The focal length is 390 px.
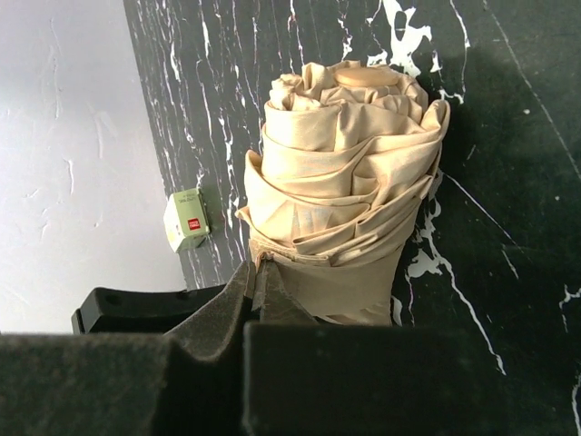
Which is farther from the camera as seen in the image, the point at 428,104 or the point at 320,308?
the point at 320,308

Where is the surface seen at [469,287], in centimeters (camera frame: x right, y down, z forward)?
(6.5, 2.5, 14.5)

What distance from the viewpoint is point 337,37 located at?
17.7 cm

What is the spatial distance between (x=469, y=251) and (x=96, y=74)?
2.343 ft

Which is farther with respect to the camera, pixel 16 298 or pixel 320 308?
pixel 16 298

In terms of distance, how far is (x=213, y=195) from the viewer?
1.363 feet

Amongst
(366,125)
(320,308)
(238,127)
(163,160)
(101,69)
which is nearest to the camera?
(366,125)

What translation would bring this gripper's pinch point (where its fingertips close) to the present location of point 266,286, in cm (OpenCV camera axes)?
(0.6, 0.0, -3.7)

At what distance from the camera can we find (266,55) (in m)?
0.242

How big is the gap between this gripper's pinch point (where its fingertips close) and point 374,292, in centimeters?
5.1

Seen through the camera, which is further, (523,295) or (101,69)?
(101,69)

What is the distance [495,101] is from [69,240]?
0.724 m

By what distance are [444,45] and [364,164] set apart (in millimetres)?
48

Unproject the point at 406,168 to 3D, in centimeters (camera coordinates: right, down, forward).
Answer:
(3.6, -1.6, 12.6)

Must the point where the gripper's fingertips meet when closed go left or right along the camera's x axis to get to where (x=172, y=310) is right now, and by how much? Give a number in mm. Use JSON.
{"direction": "left", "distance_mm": 40}

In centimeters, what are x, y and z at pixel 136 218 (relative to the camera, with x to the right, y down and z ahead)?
(-28.9, 0.1, 72.7)

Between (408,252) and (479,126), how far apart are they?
0.062 metres

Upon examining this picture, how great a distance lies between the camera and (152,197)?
735 mm

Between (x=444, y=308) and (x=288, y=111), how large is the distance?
0.099m

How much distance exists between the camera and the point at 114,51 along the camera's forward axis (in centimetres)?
68.1

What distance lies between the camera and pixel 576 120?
102mm

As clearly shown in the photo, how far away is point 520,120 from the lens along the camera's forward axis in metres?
0.114

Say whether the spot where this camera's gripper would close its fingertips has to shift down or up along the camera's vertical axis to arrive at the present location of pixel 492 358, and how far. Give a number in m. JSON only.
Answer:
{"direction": "down", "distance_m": 0.031}

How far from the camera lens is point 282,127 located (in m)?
0.125

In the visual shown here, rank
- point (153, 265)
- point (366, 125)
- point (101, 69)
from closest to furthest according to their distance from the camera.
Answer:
point (366, 125), point (101, 69), point (153, 265)

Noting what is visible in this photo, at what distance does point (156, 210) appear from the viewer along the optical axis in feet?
2.432

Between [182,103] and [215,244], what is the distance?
166 millimetres
